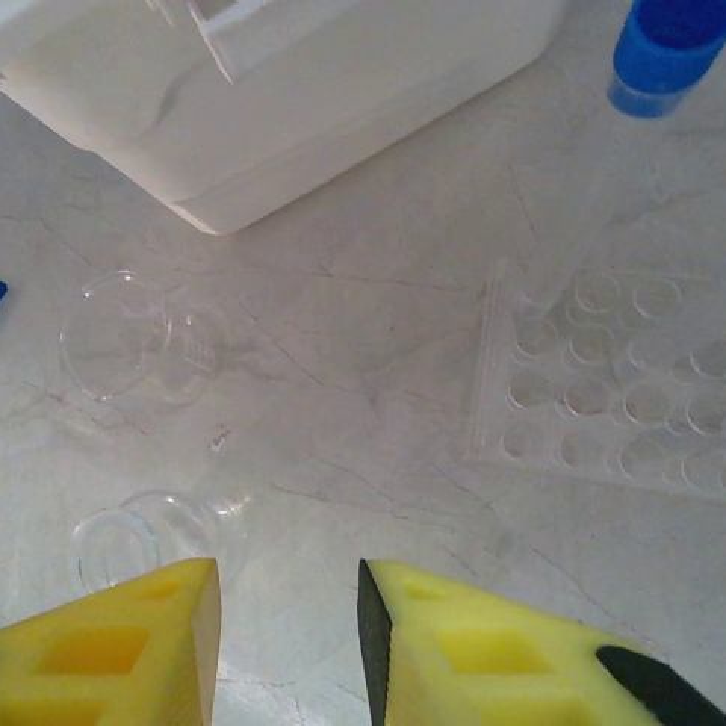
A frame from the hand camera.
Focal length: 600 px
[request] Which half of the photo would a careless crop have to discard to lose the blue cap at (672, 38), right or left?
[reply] Right.
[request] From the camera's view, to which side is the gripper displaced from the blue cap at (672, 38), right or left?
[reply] Left.
